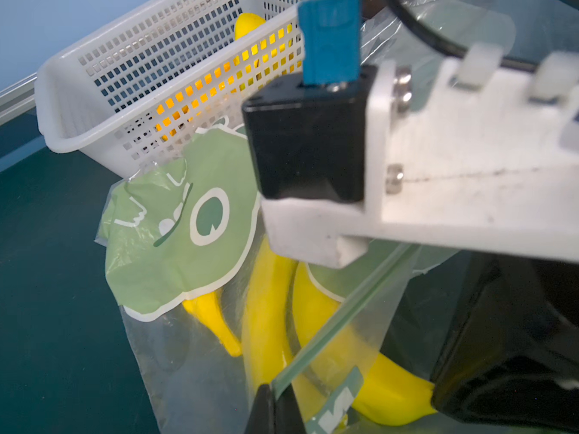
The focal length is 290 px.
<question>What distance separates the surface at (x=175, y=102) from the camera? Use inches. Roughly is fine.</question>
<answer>10</answer>
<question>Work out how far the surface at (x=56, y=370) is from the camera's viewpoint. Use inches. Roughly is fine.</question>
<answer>9</answer>
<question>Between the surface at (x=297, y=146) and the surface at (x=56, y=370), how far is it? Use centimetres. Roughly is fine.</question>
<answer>29</answer>
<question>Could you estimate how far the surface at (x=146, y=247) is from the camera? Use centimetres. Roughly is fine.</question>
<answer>21</answer>
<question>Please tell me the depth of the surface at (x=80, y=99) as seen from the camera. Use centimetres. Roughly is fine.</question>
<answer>37</answer>
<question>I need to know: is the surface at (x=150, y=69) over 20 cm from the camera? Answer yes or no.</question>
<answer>yes</answer>
